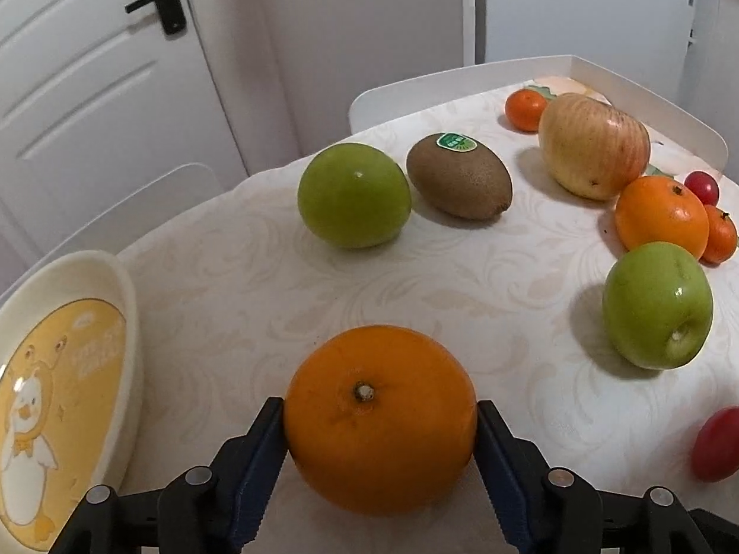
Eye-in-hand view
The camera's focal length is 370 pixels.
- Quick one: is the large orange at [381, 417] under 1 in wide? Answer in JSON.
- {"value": false}
